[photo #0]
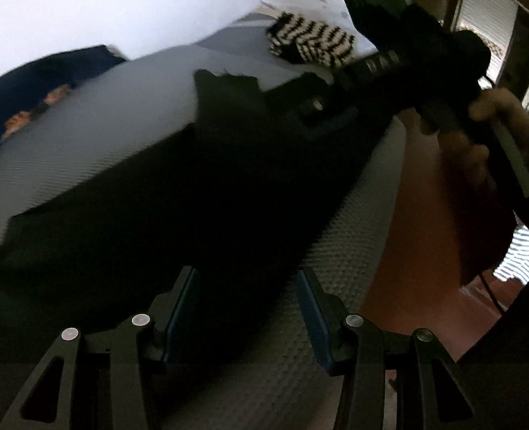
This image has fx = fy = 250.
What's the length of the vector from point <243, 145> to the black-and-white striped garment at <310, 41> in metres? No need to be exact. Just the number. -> 0.55
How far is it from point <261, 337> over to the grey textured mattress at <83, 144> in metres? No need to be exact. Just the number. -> 0.32
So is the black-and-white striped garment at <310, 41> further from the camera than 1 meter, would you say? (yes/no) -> no
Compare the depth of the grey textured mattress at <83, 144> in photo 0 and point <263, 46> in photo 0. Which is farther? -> point <263, 46> in photo 0
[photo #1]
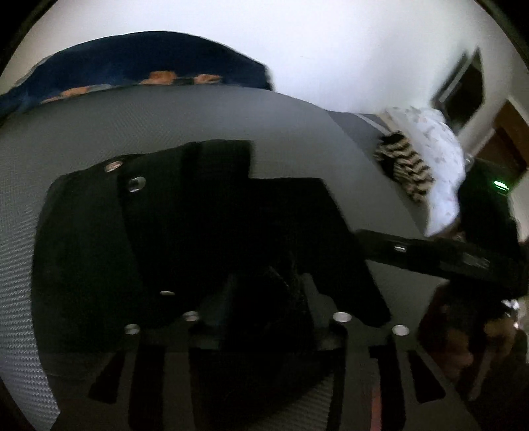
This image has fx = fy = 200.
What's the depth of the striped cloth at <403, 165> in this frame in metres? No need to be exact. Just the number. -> 0.55
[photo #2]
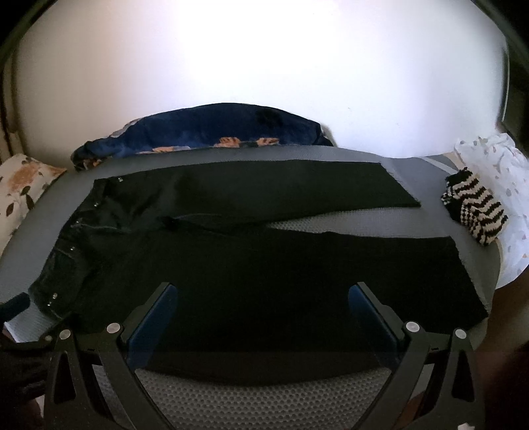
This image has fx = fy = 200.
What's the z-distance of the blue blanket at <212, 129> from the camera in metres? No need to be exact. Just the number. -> 0.48
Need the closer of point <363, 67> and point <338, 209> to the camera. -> point <338, 209>
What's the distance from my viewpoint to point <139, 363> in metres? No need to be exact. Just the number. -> 0.06
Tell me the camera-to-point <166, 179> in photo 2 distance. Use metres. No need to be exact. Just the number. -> 0.39
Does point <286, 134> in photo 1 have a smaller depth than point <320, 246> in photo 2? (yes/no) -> no
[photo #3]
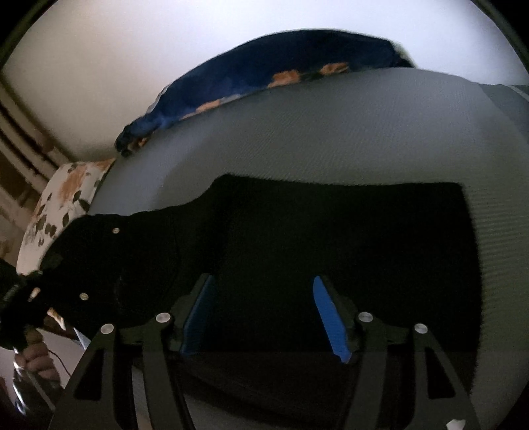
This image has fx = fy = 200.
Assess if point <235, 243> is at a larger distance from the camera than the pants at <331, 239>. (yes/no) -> yes
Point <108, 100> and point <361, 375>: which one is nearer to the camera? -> point <361, 375>
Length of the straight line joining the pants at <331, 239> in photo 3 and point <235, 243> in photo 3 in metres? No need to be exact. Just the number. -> 0.09
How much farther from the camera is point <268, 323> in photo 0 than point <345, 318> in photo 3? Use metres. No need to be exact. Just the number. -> 0.09
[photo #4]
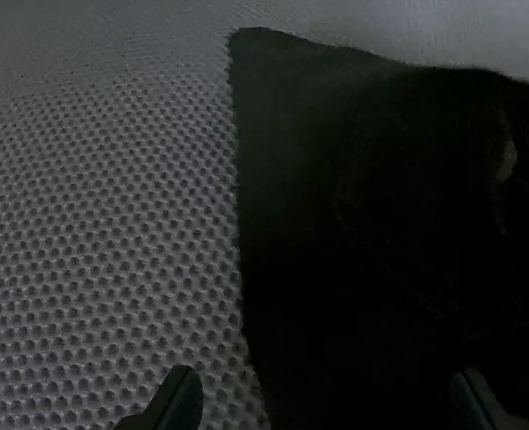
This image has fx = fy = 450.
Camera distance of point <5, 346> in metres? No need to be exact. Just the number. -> 0.14
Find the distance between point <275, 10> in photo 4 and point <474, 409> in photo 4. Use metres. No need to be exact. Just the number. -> 0.29
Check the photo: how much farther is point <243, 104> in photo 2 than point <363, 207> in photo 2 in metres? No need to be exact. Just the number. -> 0.13
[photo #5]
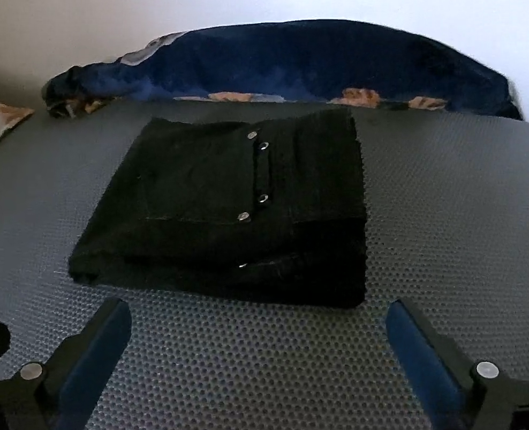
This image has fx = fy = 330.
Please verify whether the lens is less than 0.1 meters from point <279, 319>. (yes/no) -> no
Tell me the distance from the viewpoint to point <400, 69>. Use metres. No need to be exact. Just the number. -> 0.40
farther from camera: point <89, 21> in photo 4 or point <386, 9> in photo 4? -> point <386, 9> in photo 4
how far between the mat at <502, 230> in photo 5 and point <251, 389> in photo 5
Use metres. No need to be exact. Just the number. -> 0.28
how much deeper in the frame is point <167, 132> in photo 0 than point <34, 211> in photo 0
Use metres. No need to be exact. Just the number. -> 0.11
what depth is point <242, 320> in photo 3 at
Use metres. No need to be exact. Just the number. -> 0.16
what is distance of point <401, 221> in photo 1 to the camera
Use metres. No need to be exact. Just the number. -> 0.35
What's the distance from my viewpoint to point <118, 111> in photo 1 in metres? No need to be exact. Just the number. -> 0.22
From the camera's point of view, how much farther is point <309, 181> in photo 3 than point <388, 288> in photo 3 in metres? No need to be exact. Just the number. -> 0.08
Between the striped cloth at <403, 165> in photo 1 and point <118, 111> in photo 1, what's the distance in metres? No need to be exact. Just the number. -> 0.78
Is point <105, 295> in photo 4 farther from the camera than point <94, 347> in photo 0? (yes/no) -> yes
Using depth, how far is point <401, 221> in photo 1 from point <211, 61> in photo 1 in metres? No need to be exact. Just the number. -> 0.51
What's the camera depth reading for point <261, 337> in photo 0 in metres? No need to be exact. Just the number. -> 0.16
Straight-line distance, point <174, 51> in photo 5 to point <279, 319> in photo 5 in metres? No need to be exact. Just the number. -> 0.41
